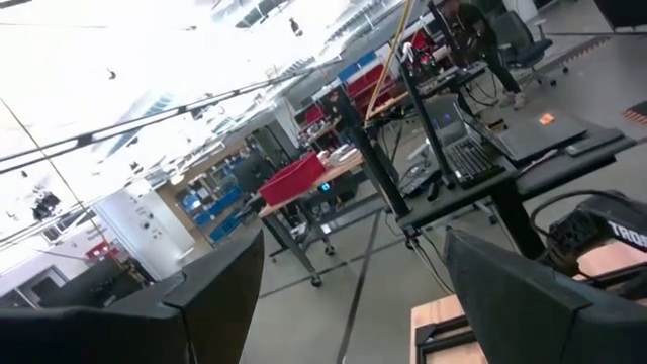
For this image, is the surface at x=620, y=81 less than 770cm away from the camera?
yes
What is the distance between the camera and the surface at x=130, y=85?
~373cm
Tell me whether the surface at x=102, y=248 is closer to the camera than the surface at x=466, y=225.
no
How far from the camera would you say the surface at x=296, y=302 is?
~337cm
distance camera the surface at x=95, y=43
~324cm
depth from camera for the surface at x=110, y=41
~334cm
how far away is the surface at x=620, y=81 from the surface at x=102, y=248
~696cm
